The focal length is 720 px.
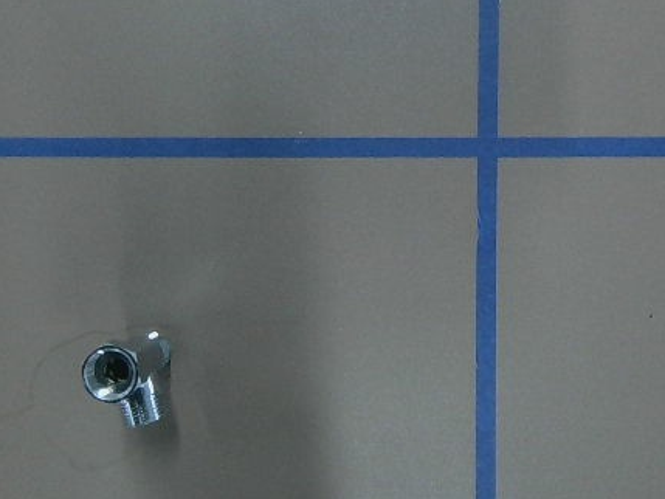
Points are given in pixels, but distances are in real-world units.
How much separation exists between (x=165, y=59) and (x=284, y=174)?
8.3 centimetres

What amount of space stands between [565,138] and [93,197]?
23.9 centimetres

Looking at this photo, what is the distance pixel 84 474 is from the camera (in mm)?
371

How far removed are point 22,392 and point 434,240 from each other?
0.22 meters

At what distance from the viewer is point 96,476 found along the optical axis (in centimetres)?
37.1

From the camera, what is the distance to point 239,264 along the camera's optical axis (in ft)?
1.19

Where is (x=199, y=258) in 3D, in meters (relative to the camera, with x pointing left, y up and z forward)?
(0.067, -0.004, 0.365)

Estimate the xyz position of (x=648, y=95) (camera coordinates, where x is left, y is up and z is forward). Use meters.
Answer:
(-0.158, 0.077, 0.349)

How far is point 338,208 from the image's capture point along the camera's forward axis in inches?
14.16

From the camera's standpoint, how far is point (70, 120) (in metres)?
0.37

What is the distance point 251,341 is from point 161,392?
0.172 feet

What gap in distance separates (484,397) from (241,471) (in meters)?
0.13

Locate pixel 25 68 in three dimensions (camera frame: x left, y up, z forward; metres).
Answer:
(0.154, 0.091, 0.367)

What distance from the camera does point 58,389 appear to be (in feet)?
1.22

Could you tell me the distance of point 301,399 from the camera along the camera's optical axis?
0.36 metres

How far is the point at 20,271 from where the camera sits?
0.37 m

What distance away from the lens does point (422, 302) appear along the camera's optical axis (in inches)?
14.11

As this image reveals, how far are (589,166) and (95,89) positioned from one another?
251mm
